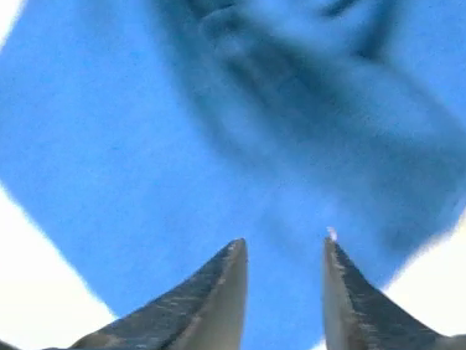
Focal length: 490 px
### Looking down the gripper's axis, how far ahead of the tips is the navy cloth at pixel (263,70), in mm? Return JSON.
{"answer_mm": 79}

